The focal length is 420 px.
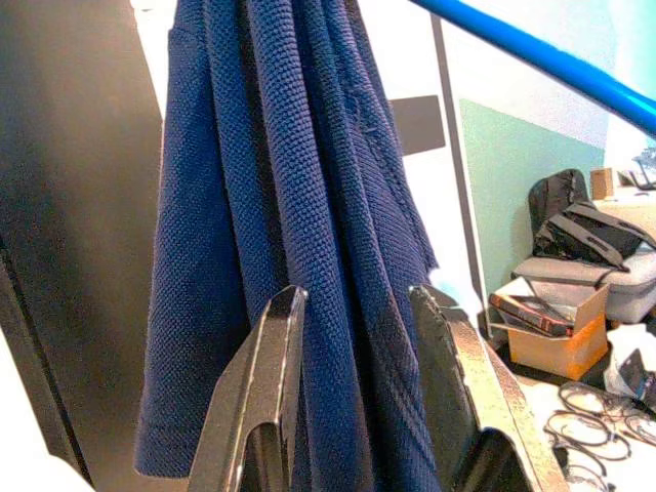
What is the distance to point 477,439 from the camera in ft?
0.21

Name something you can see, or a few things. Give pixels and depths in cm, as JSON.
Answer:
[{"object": "bunched navy fabric", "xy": [306, 204], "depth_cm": 11.3}]

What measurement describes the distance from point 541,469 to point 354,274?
7.4 cm

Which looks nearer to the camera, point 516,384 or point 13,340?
point 516,384

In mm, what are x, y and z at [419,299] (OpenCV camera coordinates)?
(21, 13, 97)

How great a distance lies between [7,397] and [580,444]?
1.32 meters

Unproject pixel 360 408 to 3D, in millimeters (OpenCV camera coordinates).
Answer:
(8, 46, 116)

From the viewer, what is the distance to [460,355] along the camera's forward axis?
0.08 metres

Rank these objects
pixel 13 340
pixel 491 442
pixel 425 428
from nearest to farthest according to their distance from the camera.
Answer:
pixel 491 442 < pixel 425 428 < pixel 13 340

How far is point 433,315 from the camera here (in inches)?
3.54

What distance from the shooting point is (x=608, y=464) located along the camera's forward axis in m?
0.97

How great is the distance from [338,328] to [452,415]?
0.04 metres

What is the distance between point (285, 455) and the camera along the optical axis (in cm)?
6.8

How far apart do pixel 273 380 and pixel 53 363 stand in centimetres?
109.3

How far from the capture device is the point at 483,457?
6.6 centimetres

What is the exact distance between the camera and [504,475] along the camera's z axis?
0.06 meters

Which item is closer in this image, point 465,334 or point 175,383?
point 465,334

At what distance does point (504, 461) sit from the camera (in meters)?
0.06
